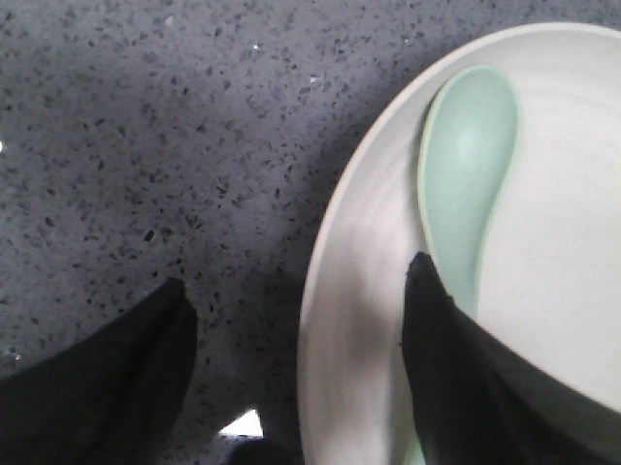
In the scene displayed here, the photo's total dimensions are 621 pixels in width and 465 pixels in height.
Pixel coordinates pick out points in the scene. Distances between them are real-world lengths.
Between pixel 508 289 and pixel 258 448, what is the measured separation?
105mm

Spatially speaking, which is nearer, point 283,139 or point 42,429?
point 42,429

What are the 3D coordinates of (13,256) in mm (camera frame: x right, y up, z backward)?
(-83, -13, -134)

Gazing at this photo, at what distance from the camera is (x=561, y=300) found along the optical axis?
0.613ft

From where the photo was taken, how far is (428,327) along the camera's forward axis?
0.10 m

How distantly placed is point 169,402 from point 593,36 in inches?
7.13

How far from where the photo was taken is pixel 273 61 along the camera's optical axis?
6.54 inches

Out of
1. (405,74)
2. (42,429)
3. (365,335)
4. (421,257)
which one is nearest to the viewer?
(42,429)

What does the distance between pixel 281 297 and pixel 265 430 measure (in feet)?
0.13

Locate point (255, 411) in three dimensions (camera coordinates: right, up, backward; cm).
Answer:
(-1.7, -6.2, -14.8)

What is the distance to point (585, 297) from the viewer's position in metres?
0.19

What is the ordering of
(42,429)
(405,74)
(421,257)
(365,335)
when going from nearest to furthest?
(42,429)
(421,257)
(365,335)
(405,74)

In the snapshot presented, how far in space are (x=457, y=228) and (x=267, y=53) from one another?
89mm

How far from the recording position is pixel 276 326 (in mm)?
154

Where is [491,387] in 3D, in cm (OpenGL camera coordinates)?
(2.9, -2.9, -7.8)

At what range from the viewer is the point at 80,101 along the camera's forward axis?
145 mm

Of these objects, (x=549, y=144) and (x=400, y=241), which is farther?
(x=549, y=144)

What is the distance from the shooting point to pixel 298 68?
0.553ft

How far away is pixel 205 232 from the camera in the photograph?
0.494 feet

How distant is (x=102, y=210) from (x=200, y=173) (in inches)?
1.22

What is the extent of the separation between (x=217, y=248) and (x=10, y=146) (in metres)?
0.07

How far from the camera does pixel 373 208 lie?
0.15 m

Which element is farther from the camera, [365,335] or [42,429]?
[365,335]
